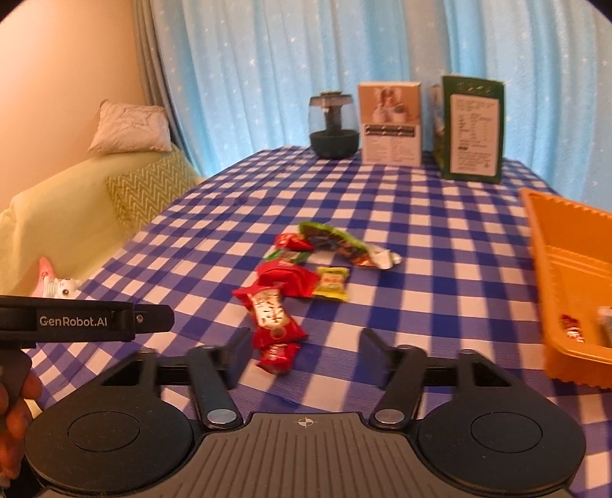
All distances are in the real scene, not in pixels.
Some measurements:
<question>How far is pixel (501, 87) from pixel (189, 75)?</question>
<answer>It's about 136.4 cm.</answer>
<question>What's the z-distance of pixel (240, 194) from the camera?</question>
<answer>It's 51.2 cm away.</answer>
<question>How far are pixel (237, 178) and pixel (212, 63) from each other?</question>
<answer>Approximately 85.8 cm.</answer>
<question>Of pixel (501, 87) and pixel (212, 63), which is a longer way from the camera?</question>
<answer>Pixel (212, 63), I'd say.</answer>
